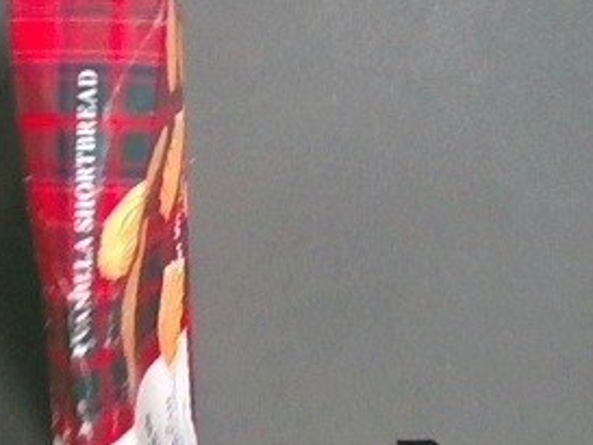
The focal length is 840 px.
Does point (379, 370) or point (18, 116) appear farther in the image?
point (379, 370)

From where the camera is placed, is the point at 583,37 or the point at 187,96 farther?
the point at 583,37

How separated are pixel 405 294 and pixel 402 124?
0.220 ft

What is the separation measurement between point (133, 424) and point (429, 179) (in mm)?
158

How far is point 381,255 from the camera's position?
0.338 m

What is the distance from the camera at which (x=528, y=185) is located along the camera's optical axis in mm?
342

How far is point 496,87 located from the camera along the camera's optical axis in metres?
0.333

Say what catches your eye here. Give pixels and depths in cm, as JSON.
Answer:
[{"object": "box", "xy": [122, 344], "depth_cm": 23.7}]

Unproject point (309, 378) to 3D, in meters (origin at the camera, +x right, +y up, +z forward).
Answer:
(0.004, -0.062, 0.342)

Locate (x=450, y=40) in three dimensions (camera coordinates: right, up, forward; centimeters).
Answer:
(5.8, 7.0, 32.7)

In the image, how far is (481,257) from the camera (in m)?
0.344

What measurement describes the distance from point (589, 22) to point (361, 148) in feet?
0.329

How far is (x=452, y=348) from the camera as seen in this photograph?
34.9 cm

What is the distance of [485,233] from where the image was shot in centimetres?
34.3

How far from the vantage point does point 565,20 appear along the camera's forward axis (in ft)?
1.092

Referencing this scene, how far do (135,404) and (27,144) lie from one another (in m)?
0.086

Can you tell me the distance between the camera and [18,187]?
1.020 ft

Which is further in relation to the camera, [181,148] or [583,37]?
[583,37]
